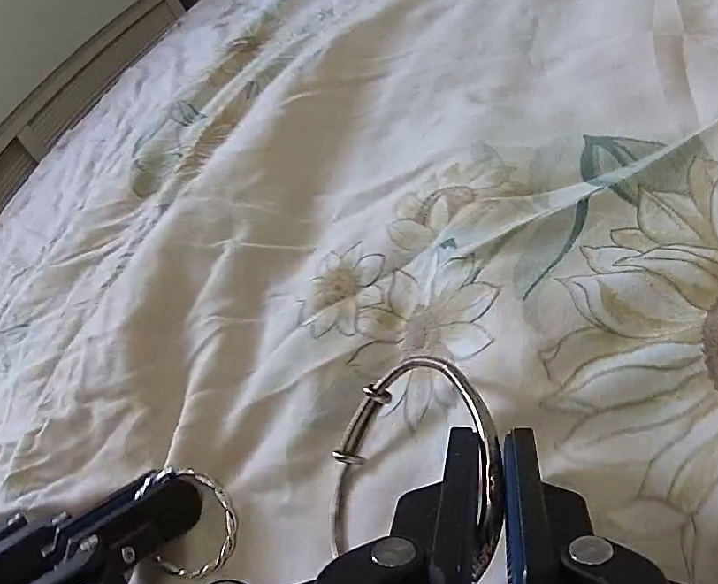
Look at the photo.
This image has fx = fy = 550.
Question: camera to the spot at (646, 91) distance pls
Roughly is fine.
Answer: 20 cm, roughly.

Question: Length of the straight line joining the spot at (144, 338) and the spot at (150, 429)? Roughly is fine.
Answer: Somewhere around 4 cm.

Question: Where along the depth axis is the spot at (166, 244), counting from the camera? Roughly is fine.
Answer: Its depth is about 26 cm.

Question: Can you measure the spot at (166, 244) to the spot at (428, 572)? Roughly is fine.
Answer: Estimated: 22 cm.

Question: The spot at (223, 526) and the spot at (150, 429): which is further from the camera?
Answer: The spot at (150, 429), it's more distant.

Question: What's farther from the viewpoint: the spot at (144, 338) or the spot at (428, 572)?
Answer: It would be the spot at (144, 338).

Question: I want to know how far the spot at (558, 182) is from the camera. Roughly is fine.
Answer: Estimated at 18 cm.

